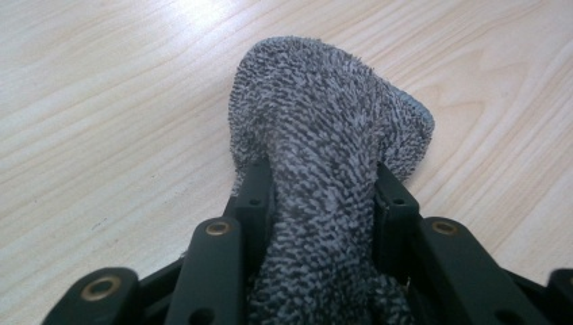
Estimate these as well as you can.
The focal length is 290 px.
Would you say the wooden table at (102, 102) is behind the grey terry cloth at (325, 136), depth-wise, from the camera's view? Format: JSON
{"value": true}
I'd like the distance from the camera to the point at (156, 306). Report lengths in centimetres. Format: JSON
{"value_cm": 6.1}
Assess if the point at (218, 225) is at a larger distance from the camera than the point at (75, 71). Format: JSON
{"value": false}
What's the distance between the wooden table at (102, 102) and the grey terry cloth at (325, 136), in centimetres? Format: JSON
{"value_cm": 12.6}
